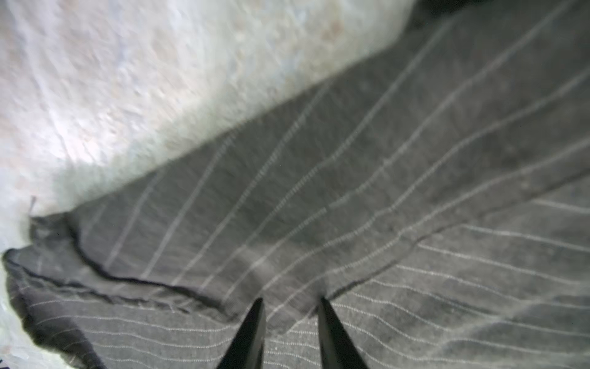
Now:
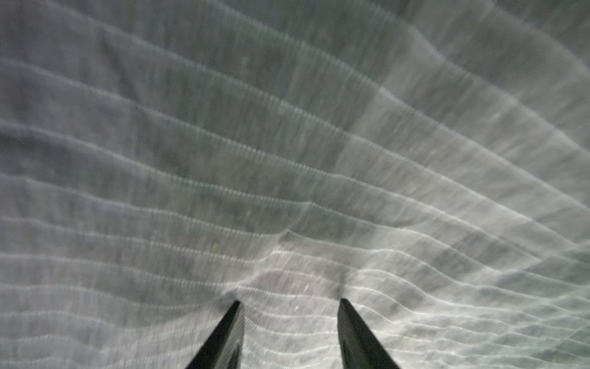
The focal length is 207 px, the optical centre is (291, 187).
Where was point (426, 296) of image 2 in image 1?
[411, 337]
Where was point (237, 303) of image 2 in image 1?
on the gripper
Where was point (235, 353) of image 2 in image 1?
on the gripper
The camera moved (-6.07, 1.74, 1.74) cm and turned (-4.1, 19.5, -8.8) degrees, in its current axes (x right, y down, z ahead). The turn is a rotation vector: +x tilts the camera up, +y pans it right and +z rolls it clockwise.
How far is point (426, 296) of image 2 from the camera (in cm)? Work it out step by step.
Same point in image 1: (411, 337)
Lens distortion: small, but non-square pixels can throw off triangulation
Depth by eye ≈ 11.1 cm
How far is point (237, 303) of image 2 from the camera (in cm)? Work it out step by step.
Same point in image 1: it moves with the camera, so can't triangulate
Depth by eye ≈ 8.8 cm
